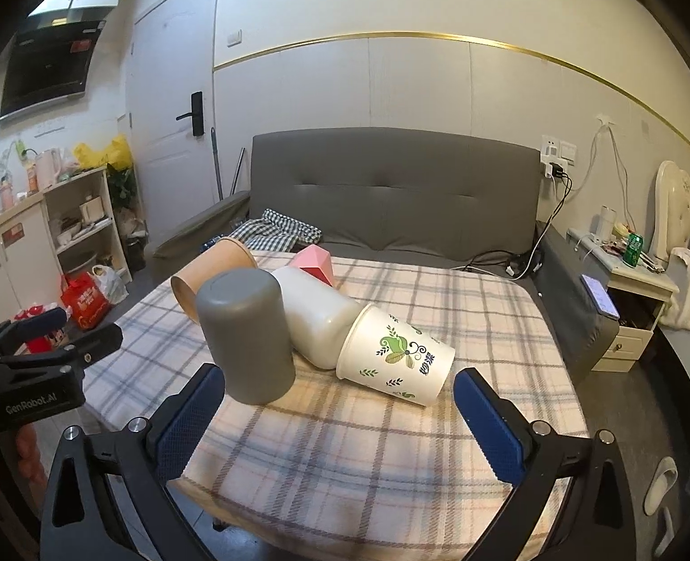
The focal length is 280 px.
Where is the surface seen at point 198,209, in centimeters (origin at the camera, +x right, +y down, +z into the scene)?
(-85.7, -41.9, 141.5)

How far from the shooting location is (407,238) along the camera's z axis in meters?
0.967

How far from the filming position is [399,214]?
0.948 m

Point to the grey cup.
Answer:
(247, 335)

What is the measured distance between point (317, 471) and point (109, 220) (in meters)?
1.851

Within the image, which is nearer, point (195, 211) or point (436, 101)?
point (436, 101)

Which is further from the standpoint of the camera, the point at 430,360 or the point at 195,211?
the point at 195,211

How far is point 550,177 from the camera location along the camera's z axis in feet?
2.436

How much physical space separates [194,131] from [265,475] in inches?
61.07

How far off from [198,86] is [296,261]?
4.702ft

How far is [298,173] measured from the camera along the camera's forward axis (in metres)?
1.018

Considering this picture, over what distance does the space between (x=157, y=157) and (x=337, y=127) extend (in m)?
1.221

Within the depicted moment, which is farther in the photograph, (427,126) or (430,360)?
(427,126)

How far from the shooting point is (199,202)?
138.8cm

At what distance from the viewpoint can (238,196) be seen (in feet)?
3.636

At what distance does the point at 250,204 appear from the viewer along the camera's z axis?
112.5cm

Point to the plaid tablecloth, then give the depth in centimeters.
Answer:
[386,435], 18.8 centimeters

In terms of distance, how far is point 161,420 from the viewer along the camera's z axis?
61 mm

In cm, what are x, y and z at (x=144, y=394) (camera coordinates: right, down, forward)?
(-19.9, 11.2, 20.2)
